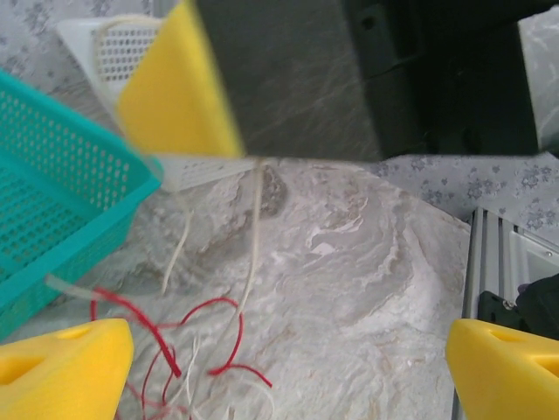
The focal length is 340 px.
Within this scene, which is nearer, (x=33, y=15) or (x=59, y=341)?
(x=59, y=341)

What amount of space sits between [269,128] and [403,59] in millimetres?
37

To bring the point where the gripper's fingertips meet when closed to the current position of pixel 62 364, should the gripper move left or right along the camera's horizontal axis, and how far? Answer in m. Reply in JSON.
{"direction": "left", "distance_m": 0.045}

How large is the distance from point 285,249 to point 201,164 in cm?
15.3

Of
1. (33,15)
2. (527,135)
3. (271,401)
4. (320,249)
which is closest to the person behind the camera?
(527,135)

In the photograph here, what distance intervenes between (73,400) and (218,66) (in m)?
0.076

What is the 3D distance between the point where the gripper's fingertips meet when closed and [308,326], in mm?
306

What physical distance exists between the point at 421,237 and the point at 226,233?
0.307 meters

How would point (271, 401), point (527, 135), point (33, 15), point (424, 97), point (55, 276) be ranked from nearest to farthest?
point (527, 135), point (424, 97), point (55, 276), point (271, 401), point (33, 15)

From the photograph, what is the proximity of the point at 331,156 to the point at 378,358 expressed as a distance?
1.182 ft

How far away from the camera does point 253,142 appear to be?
7.6 centimetres

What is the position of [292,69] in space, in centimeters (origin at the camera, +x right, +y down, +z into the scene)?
(0.2, -3.0, 7.4)

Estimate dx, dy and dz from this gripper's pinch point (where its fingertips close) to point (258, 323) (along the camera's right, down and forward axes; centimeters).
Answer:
(-2.8, 8.7, 27.7)

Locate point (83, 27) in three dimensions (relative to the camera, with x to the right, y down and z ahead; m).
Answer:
(-0.309, -0.281, 0.522)

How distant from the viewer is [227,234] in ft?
1.459

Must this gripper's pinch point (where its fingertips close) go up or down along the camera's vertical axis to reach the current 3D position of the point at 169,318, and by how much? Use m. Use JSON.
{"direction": "down", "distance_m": 0.075}

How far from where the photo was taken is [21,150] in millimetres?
414

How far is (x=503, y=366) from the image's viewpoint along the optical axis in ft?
0.232

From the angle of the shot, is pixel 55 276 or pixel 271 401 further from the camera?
pixel 271 401

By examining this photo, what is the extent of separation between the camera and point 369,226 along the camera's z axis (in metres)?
0.526

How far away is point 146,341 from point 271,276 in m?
0.154

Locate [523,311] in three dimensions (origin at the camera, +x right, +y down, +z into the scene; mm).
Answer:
(251, 105, 355)

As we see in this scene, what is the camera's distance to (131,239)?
0.400m

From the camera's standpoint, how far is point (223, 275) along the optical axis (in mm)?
401

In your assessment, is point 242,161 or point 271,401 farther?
point 242,161

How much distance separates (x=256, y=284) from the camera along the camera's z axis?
1.322ft

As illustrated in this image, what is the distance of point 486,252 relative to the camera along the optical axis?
556 millimetres
